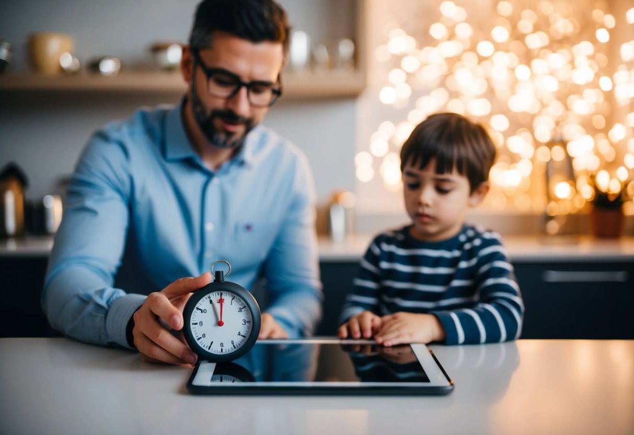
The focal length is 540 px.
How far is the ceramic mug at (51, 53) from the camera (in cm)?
253.7
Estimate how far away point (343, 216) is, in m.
2.676
